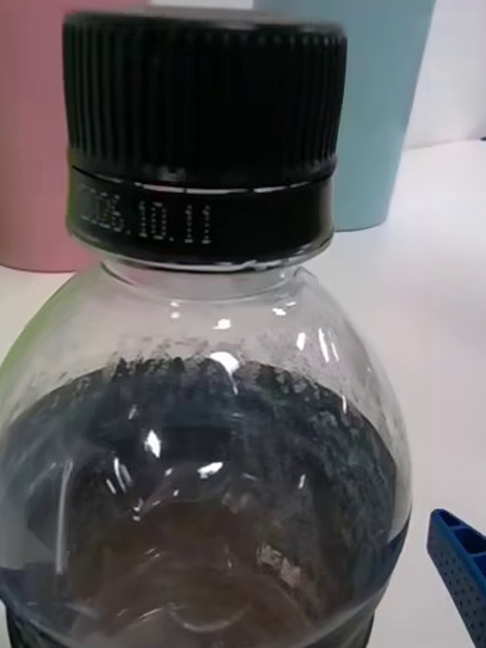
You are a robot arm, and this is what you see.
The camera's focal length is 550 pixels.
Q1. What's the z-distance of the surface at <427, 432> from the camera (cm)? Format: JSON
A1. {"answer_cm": 27}

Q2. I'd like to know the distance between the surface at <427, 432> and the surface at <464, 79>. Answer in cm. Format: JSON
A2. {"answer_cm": 74}

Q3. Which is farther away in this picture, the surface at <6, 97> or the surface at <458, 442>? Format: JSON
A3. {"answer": "surface at <6, 97>"}

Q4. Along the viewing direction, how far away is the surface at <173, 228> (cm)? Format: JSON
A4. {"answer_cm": 9}

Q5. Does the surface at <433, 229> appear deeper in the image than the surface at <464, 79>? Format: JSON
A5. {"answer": false}

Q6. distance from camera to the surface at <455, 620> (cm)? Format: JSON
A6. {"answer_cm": 18}

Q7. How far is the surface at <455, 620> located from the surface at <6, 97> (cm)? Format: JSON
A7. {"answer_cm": 38}

